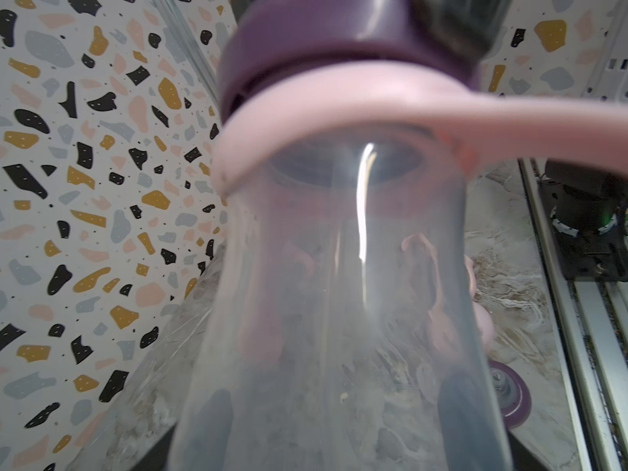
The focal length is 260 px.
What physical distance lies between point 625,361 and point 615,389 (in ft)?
0.123

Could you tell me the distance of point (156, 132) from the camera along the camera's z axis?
0.650 meters

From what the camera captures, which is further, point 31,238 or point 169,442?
point 31,238

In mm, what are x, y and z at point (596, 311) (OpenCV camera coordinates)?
(356, 89, 307)

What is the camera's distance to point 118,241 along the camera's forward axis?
1.880 ft

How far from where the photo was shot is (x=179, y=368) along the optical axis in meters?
0.518

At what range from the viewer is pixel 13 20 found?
470 mm

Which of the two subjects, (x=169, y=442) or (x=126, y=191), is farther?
(x=126, y=191)

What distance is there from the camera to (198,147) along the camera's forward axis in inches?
29.27

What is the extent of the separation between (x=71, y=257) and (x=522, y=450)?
67.0cm

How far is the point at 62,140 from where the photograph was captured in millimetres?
510

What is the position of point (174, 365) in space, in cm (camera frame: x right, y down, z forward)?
(-27.7, 24.2, 53.1)

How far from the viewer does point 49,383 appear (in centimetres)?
46.9

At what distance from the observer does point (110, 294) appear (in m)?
0.555

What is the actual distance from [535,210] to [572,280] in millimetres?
133

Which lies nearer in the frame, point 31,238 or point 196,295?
point 31,238

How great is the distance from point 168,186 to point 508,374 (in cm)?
74.4
